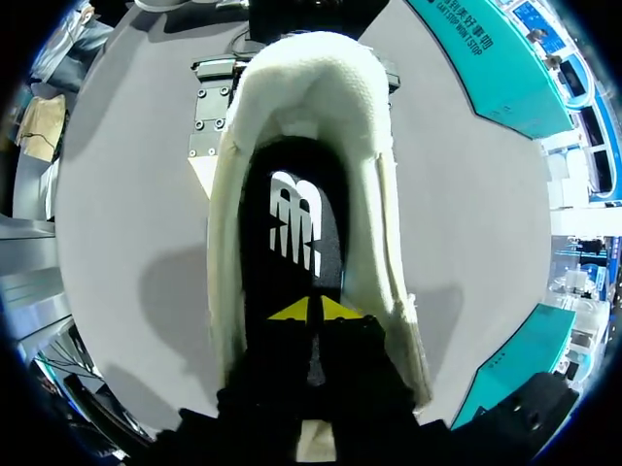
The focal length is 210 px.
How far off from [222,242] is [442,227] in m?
0.195

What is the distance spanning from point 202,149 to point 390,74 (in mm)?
120

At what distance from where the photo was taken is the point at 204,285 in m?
0.144

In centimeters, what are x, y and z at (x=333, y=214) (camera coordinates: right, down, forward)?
(1.1, -0.6, 11.7)

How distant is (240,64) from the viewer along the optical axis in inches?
3.57

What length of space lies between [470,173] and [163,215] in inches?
12.57

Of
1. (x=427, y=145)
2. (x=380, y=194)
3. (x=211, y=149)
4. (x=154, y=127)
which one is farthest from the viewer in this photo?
(x=427, y=145)

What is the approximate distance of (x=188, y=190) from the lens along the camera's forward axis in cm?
14.2

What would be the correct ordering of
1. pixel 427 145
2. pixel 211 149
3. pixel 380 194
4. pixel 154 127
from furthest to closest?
1. pixel 427 145
2. pixel 154 127
3. pixel 211 149
4. pixel 380 194

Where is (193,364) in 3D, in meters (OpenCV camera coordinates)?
(-0.118, 0.137, 0.139)

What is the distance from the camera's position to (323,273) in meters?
0.118

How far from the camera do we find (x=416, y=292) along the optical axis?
6.82 inches

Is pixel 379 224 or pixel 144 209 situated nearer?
pixel 379 224

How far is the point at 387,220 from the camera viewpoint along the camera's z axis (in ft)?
0.236

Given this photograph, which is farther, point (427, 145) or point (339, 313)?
point (427, 145)

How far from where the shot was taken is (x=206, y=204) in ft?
0.476

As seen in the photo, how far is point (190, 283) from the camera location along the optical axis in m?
0.142

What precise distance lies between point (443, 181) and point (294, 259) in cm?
17.0

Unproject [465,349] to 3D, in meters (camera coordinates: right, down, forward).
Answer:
(0.209, 0.175, 0.189)

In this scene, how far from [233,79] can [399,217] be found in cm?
16.6

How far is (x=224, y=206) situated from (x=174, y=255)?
4.66 inches

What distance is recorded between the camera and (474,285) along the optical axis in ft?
0.618

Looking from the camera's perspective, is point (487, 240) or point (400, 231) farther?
point (487, 240)
